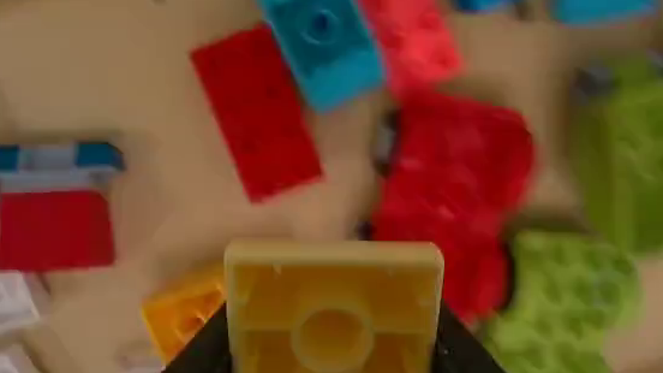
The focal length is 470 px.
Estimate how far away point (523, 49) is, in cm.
20.8
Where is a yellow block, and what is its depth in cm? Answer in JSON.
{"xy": [333, 303], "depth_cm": 7.1}
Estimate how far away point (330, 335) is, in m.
0.073
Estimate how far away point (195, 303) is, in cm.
19.1
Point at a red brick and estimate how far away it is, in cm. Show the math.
Location: (257, 111)
Edge pixels: (228, 36), (290, 187)
Apparent span = √((290 - 228)² + (187 - 36)²) = 163 px
Real span ≈ 6.4 cm
Distance from the camera = focal length · real span / apparent span = 470 · 6.4 / 163 = 18.5 cm
